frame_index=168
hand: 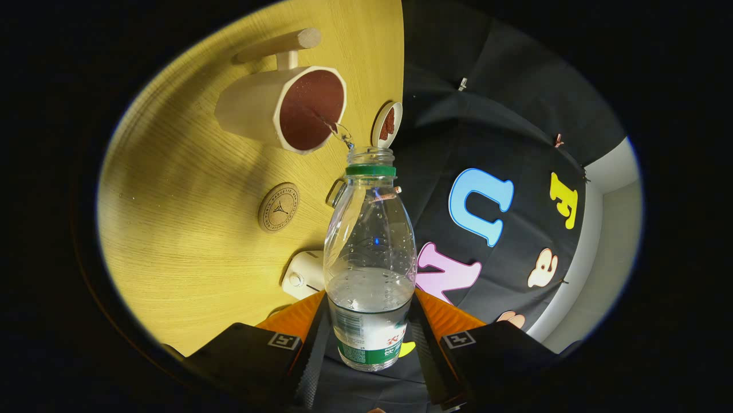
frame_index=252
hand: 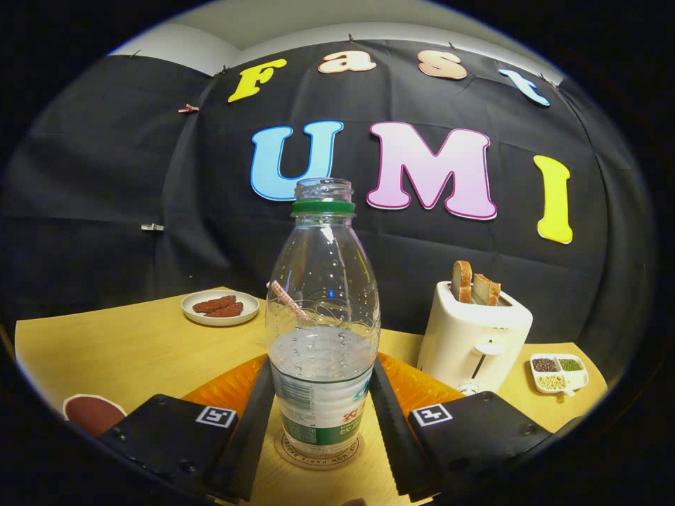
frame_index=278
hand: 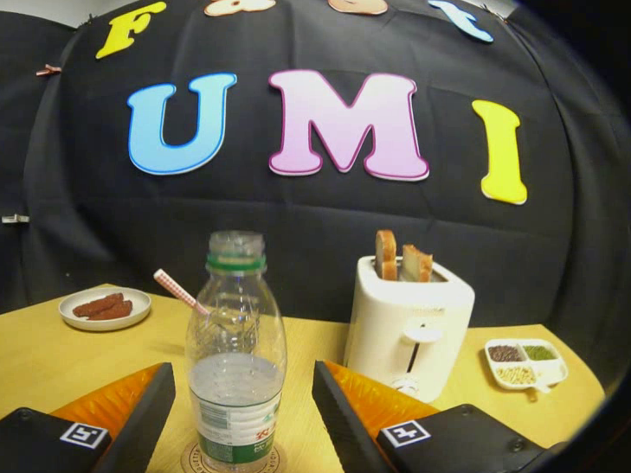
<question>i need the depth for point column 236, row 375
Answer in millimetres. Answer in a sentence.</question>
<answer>The range from the camera to point column 236, row 375 is 113 mm.</answer>
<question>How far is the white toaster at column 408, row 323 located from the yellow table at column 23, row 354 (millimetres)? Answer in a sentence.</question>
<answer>Measured point to point, the white toaster at column 408, row 323 and the yellow table at column 23, row 354 are 581 mm apart.</answer>
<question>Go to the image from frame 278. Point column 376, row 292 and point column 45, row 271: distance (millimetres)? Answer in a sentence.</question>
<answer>Measured point to point, point column 376, row 292 and point column 45, row 271 are 1045 mm apart.</answer>
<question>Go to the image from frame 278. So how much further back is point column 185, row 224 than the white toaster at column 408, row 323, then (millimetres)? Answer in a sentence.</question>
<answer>The depth of point column 185, row 224 exceeds that of the white toaster at column 408, row 323 by 383 mm.</answer>
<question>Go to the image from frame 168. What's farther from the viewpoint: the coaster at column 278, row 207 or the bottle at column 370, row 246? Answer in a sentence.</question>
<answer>Depth comparison of the coaster at column 278, row 207 and the bottle at column 370, row 246: the farther is the coaster.</answer>
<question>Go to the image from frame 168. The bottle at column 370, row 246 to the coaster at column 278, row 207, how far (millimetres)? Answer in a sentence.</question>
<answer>As the crow flies, the bottle at column 370, row 246 to the coaster at column 278, row 207 is 219 mm.</answer>
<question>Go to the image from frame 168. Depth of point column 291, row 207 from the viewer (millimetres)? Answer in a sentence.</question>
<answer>The image puts point column 291, row 207 at a depth of 297 mm.</answer>
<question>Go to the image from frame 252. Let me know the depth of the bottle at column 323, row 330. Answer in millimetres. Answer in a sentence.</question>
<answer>The distance from the camera to the bottle at column 323, row 330 is 94 mm.</answer>
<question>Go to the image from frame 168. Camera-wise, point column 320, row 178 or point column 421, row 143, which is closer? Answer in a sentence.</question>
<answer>Checking point column 320, row 178 against point column 421, row 143, the one with less depth is point column 320, row 178.</answer>
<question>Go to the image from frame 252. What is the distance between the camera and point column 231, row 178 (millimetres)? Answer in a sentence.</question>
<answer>Looking through the camera, point column 231, row 178 is about 727 mm away.</answer>
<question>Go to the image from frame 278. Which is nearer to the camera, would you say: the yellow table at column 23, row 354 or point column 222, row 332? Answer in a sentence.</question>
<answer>Comparing the yellow table at column 23, row 354 with point column 222, row 332, the nearer to the camera is point column 222, row 332.</answer>
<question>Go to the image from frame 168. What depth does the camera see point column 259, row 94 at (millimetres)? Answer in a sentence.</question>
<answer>The scene depth at point column 259, row 94 is 81 mm.</answer>
